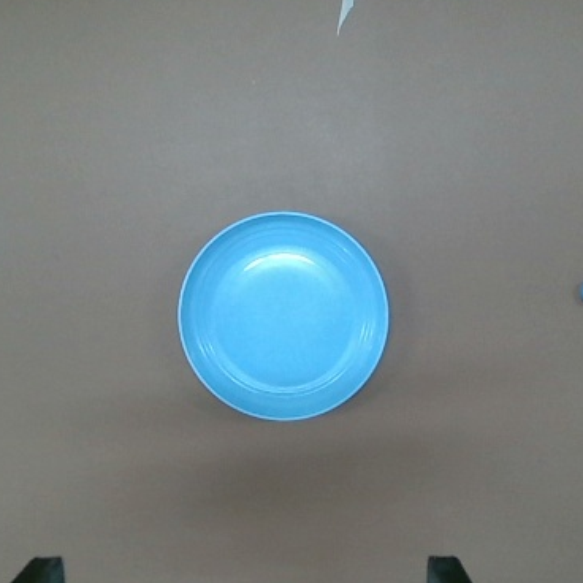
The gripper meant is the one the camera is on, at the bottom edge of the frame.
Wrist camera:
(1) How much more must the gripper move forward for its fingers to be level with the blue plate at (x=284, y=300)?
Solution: Around 432 mm to go.
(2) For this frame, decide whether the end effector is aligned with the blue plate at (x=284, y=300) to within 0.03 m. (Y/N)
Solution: N
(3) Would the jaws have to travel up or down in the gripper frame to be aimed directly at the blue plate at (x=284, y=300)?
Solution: Shift up.
